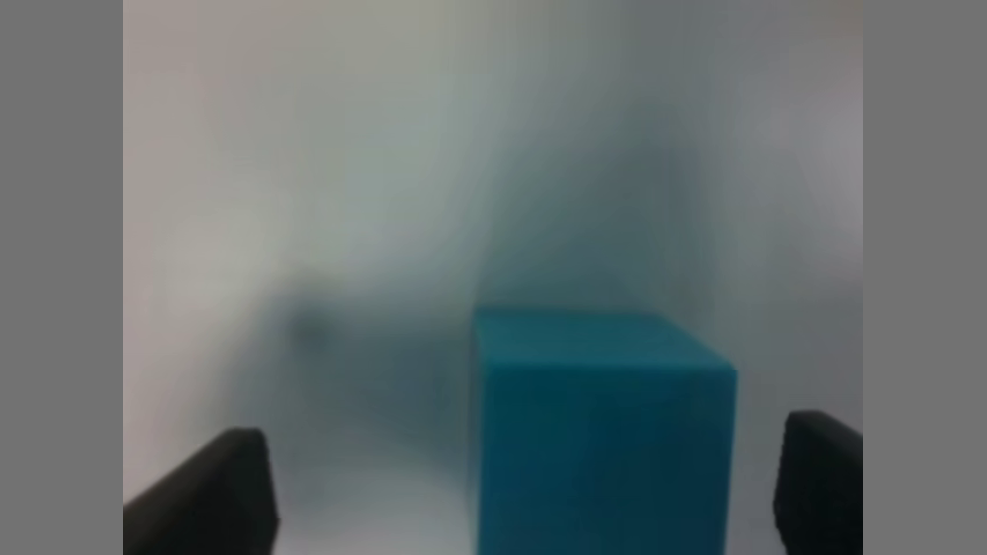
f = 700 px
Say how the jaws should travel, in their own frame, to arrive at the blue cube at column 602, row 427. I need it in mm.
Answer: right: 14, up: 9, back: 6
